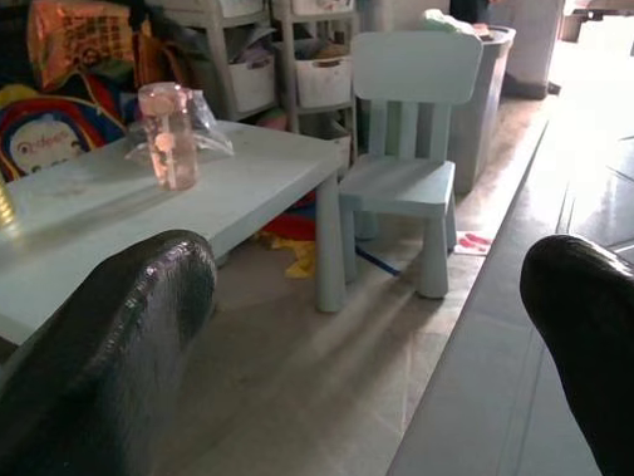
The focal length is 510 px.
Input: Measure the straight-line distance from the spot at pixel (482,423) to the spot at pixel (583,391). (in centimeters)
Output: Looks like 9.5 cm.
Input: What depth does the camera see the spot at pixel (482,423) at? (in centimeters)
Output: About 17.0 cm from the camera.
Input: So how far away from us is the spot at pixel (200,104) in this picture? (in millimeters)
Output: That's 1133 mm.
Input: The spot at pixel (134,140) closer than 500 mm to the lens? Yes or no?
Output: no
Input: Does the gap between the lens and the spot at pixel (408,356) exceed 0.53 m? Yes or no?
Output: yes
